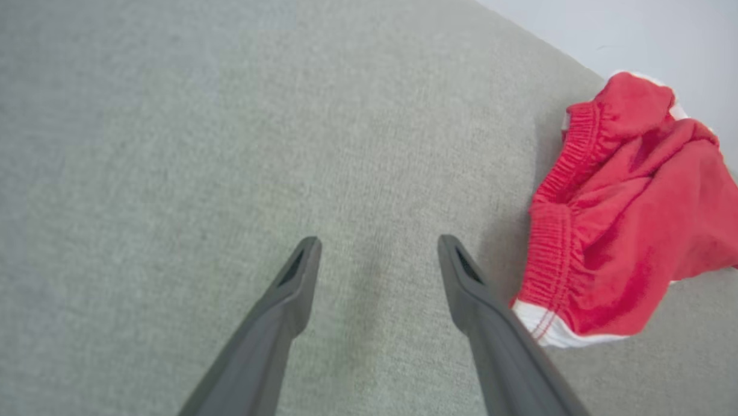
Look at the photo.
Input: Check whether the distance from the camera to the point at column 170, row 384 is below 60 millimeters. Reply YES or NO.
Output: NO
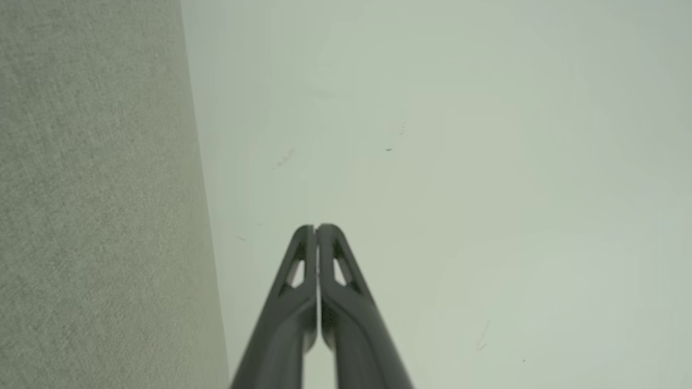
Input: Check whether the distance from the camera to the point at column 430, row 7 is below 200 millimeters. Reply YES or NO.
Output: NO
